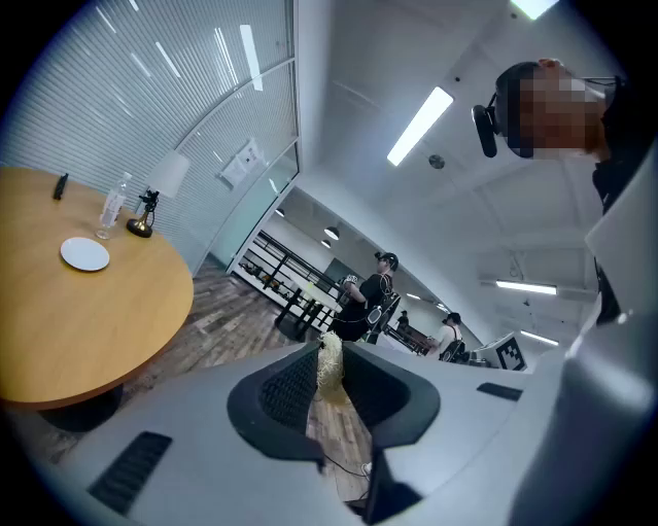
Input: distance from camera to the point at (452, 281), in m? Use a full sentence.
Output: In this image, the depth of the point at (452, 281) is roughly 3.231 m.
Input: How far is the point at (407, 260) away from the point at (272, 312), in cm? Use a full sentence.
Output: As the crow flies, the point at (407, 260) to the point at (272, 312) is 282.3 cm.
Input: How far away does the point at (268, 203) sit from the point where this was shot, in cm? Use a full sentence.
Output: The range from the camera to the point at (268, 203) is 267.4 cm.
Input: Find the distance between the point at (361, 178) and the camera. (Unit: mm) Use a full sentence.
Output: The point at (361, 178) appears at a camera distance of 2859 mm.
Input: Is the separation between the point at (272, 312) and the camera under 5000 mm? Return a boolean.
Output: True
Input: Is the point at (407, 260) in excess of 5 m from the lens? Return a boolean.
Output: False
